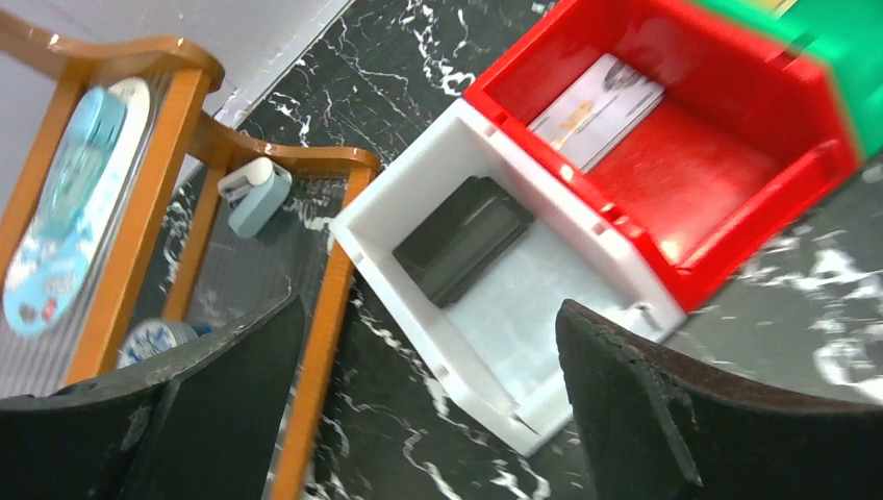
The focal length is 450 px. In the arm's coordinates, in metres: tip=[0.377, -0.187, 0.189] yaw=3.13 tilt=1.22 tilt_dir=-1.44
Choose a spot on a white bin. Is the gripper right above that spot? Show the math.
White bin: pixel (521, 303)
Where the gripper would land: (521, 356)
Error right in the picture: about 0.003 m
Error up in the picture: about 0.036 m
Picture right, in the arm's axes = (cos(yaw), sin(yaw)) = (cos(3.13), sin(3.13)) = (-1.000, 0.012)
Picture up, in the arm's axes = (-sin(yaw), cos(yaw)) = (-0.012, -1.000)
Move = error right * picture right + error up * picture up = 0.003 * (-1.000, 0.012) + 0.036 * (-0.012, -1.000) = (-0.003, -0.036) m
Target = tip + move = (0.377, -0.187) + (-0.003, -0.036) = (0.374, -0.223) m
Distance to move = sqrt((-0.003)^2 + (-0.036)^2) = 0.036 m
Lined up (within 0.02 m)? 0.036 >= 0.02, so no
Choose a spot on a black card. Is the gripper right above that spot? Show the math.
Black card: pixel (463, 253)
Where the gripper would land: (521, 356)
Error right in the picture: about -0.035 m
Error up in the picture: about 0.074 m
Picture right, in the arm's axes = (cos(yaw), sin(yaw)) = (cos(3.13), sin(3.13)) = (-1.000, 0.012)
Picture up, in the arm's axes = (-sin(yaw), cos(yaw)) = (-0.012, -1.000)
Move = error right * picture right + error up * picture up = -0.035 * (-1.000, 0.012) + 0.074 * (-0.012, -1.000) = (0.034, -0.074) m
Target = tip + move = (0.377, -0.187) + (0.034, -0.074) = (0.411, -0.261) m
Distance to move = sqrt(0.034^2 + (-0.074)^2) = 0.081 m
Lined up (within 0.02 m)? 0.081 >= 0.02, so no
